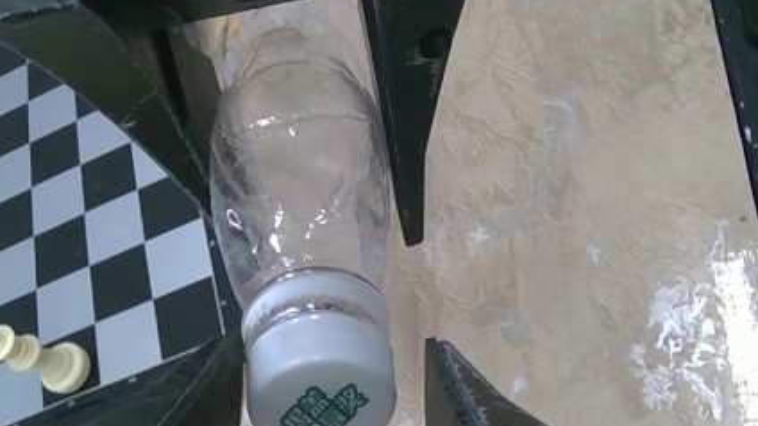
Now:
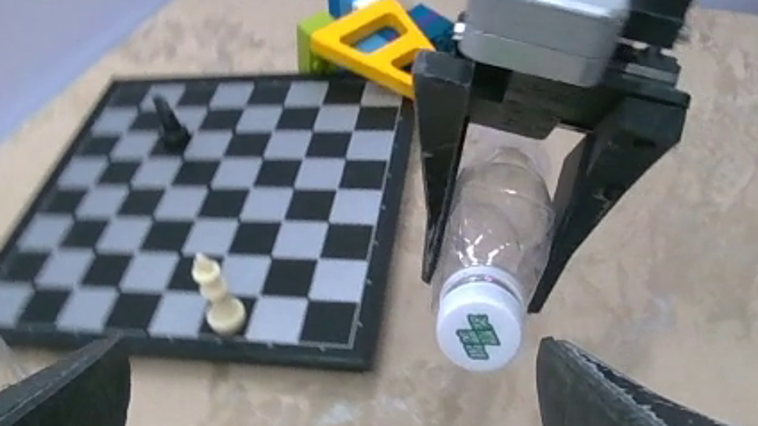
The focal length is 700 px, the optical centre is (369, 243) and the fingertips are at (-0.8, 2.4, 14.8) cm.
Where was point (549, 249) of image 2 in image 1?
[388, 165]
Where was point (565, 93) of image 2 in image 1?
out of view
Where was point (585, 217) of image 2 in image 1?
[414, 100]
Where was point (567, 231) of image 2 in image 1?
[400, 130]
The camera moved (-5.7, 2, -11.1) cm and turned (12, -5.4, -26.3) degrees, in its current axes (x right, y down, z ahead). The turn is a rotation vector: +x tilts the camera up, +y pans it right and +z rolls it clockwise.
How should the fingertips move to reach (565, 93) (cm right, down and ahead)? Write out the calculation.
Same point in image 1: out of view, so can't triangulate
Depth by eye ≈ 25.4 cm
Right of the camera = (x − centre x) × depth ÷ focal length = (565 − 369) × 25.4 ÷ 700 = 7.1 cm
Down from the camera = (y − centre y) × depth ÷ focal length = (93 − 243) × 25.4 ÷ 700 = -5.4 cm
Offset = (right, down, depth) − fingertips = (7.1, -5.4, 25.4) − (-0.8, 2.4, 14.8) = (7.9, -7.8, 10.6) cm
Between the fingers? no
